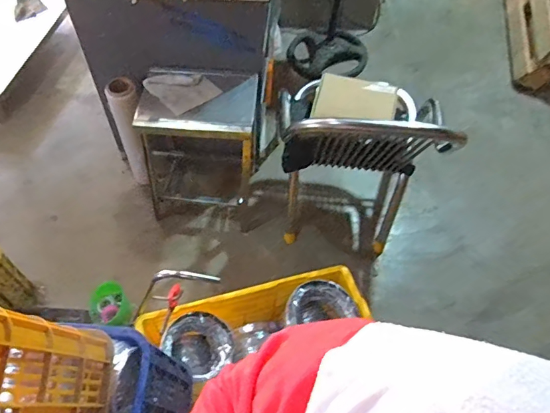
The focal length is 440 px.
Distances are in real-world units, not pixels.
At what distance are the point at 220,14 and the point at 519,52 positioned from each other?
1673 mm

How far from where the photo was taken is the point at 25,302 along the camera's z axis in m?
1.416

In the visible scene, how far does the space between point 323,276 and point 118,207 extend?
0.919 metres

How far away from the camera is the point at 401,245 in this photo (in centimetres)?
173.9

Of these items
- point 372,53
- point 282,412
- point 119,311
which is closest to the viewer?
point 282,412

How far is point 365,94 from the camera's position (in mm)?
1532

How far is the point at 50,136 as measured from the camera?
198.9 cm

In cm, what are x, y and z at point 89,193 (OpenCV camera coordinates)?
(-75.2, -5.4, 171.1)

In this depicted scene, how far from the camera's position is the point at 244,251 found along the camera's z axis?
5.627 feet

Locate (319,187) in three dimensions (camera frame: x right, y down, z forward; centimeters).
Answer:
(17.7, -8.0, 184.9)

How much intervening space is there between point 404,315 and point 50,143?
170.2 centimetres

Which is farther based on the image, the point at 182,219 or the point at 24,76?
the point at 24,76

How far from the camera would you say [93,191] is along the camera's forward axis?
1.716 meters

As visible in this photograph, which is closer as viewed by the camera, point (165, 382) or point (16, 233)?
point (165, 382)

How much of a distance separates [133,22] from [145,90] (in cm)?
21.5

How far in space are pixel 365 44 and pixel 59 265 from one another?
5.887ft

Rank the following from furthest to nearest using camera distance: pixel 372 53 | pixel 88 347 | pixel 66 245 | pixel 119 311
1. pixel 372 53
2. pixel 66 245
3. pixel 119 311
4. pixel 88 347

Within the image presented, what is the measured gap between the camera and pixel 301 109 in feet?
4.994

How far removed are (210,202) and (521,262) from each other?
117.3cm

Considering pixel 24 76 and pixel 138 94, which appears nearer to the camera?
pixel 138 94

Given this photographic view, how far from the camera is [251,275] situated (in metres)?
1.704

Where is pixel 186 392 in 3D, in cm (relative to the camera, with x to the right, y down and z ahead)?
(-21.9, 45.6, 106.5)

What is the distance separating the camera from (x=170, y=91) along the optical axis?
1400 millimetres
